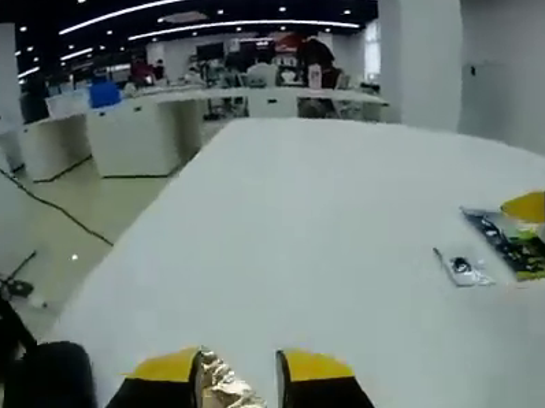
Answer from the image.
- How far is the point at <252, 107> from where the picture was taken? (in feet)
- 7.3 ft
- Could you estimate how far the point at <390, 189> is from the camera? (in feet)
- 1.4 ft
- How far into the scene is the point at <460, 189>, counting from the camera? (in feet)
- 1.4 ft
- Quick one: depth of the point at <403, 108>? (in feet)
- 7.8 ft
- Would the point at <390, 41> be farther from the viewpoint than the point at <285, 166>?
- yep
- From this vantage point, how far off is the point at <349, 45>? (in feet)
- 14.9 ft
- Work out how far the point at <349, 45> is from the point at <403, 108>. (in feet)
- 9.6 ft
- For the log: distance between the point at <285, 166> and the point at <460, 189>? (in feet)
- 1.1 ft
